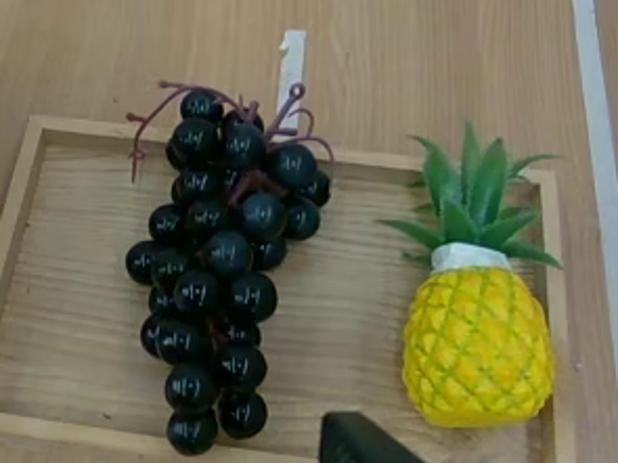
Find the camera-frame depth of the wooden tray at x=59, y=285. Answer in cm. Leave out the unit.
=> 37.3
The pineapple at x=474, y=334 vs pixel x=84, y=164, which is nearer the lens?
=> pineapple at x=474, y=334
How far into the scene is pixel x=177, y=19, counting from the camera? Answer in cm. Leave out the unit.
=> 46.3
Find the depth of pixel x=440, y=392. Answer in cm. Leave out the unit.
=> 32.3
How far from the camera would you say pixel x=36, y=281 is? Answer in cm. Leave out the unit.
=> 37.2
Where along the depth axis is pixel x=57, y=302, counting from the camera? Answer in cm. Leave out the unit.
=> 36.9
